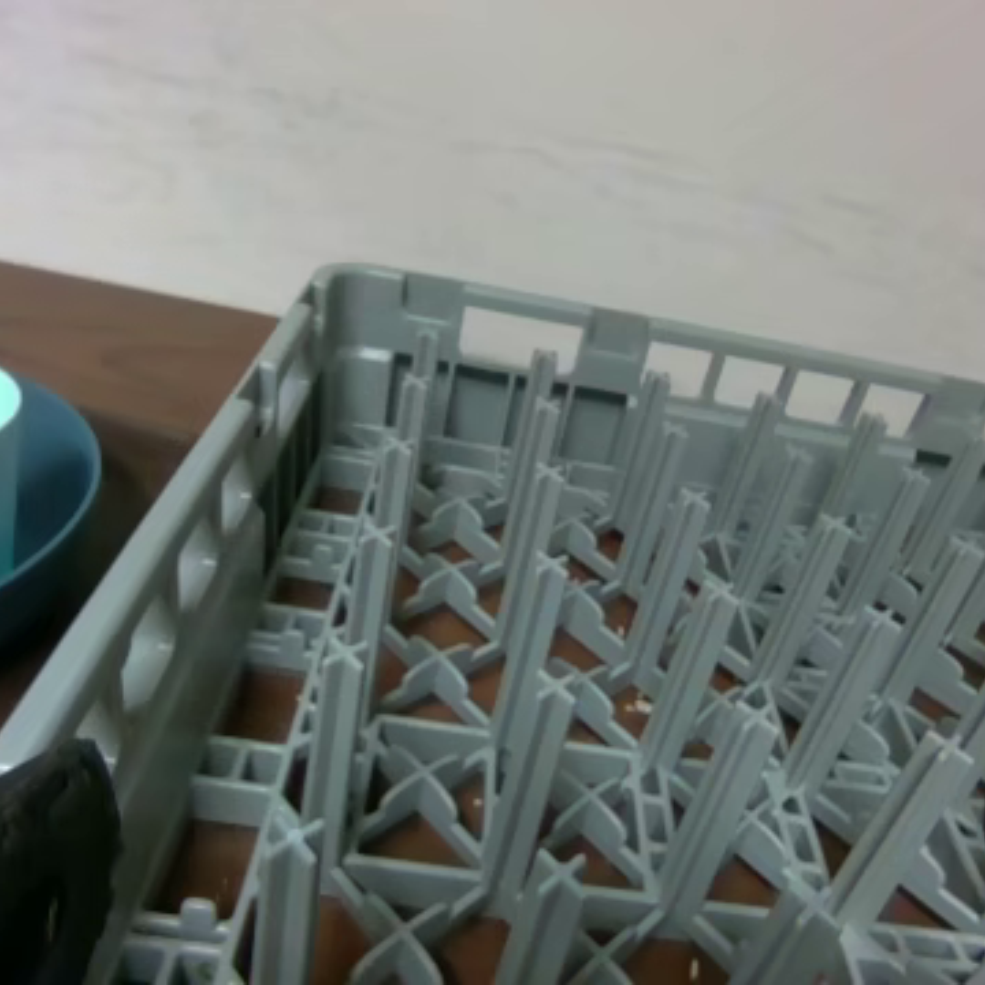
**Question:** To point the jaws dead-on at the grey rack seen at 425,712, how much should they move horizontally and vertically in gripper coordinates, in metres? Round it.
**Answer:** Left 0.04 metres, down 0.13 metres

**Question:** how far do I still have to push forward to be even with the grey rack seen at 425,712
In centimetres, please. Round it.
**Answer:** 18 centimetres

